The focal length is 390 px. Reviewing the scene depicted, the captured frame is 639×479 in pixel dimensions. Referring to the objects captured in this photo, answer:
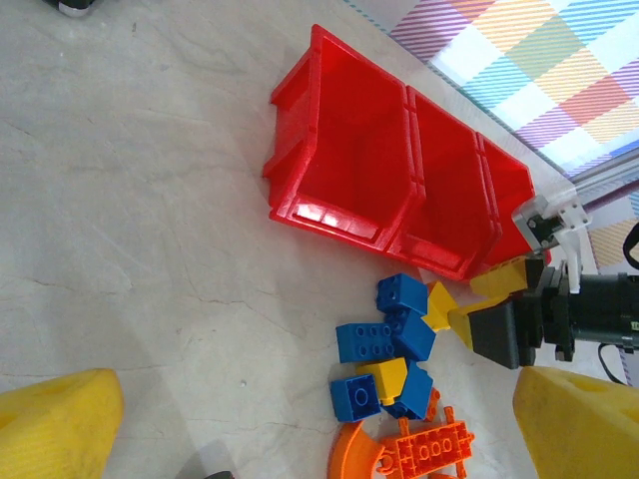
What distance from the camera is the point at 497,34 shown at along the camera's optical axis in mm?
616

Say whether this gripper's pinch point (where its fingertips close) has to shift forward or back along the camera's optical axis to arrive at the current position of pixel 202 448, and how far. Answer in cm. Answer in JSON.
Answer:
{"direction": "forward", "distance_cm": 16.1}

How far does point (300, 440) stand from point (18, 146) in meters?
0.282

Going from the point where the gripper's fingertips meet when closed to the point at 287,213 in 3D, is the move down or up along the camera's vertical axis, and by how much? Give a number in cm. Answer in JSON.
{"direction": "up", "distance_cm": 5.8}

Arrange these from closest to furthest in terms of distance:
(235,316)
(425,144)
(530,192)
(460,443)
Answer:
(235,316)
(460,443)
(425,144)
(530,192)

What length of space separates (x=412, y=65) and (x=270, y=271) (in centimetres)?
46.4

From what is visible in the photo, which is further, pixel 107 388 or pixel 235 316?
pixel 235 316

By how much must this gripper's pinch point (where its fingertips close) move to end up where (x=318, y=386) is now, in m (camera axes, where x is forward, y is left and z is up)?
(0.227, -0.003, -0.084)

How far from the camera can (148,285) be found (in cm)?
26.9

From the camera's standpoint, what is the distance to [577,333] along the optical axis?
32.2 centimetres

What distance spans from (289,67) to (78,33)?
207 mm

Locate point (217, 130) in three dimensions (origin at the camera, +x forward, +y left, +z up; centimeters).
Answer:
(34.7, 8.6, 9.8)

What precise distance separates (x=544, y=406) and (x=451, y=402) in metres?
0.362

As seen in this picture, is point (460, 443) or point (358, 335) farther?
point (460, 443)

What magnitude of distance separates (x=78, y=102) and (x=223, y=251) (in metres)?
0.151

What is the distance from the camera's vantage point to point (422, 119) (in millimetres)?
446

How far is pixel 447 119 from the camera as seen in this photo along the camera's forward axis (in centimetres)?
44.9

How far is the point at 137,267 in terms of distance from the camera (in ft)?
0.879

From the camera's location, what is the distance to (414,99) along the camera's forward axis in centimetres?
40.7

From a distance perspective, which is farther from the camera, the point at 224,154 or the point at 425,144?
the point at 425,144

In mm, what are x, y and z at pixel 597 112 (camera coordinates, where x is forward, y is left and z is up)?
(741, -543, 246)

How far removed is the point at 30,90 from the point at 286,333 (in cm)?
25.4

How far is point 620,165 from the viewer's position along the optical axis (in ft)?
2.747

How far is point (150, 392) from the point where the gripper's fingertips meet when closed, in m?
0.196

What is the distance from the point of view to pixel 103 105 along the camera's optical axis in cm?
29.3

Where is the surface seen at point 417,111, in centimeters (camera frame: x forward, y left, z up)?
(43.2, -11.5, 14.3)

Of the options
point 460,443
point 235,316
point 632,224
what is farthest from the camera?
point 632,224
